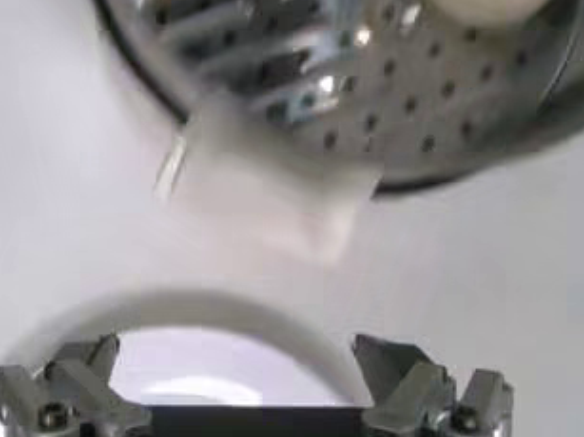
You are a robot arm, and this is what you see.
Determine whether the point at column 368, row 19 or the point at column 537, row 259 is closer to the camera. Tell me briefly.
The point at column 368, row 19 is nearer the lens.
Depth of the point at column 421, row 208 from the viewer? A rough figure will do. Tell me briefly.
Approximately 502 mm.
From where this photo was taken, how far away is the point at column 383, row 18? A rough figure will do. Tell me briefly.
343 mm.
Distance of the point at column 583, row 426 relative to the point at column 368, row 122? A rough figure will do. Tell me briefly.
Approximately 333 mm.
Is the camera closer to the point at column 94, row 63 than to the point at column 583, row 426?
yes
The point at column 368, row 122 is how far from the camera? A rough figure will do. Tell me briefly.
About 337 mm.
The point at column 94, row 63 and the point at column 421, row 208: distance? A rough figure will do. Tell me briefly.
Roughly 274 mm in a straight line.
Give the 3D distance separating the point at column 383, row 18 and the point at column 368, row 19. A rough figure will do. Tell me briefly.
Best guess: 9 mm.
